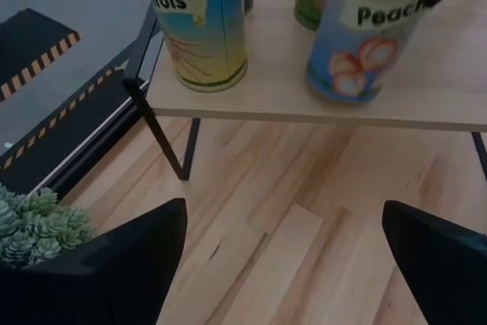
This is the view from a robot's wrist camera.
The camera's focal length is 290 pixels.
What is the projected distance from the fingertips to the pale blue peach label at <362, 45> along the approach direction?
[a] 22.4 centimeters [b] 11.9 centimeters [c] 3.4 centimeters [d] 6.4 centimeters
b
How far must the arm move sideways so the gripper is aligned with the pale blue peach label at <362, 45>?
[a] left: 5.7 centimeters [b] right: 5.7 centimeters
b
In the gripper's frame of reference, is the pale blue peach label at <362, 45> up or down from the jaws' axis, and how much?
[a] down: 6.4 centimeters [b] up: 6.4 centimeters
b
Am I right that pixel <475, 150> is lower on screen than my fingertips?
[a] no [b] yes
a
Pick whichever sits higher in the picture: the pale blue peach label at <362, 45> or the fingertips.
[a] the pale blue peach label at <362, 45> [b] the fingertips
a
